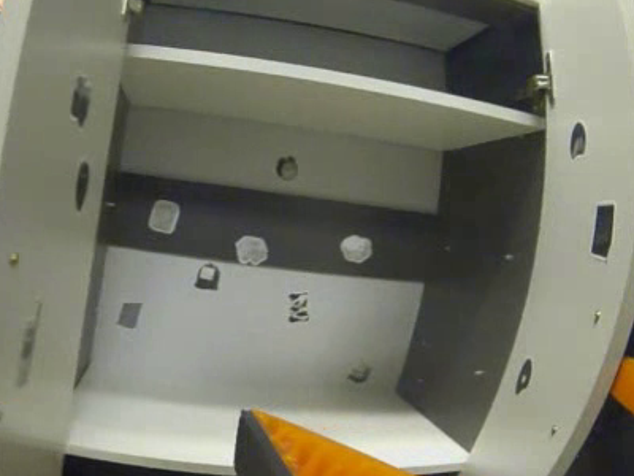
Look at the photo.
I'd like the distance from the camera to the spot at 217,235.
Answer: Around 0.69 m.
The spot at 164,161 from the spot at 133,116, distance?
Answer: Around 0.08 m.
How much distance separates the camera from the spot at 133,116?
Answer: Around 0.65 m.
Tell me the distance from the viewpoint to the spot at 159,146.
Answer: Around 0.67 m.
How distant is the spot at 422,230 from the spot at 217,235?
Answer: Around 0.31 m.
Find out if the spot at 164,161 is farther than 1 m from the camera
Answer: No.
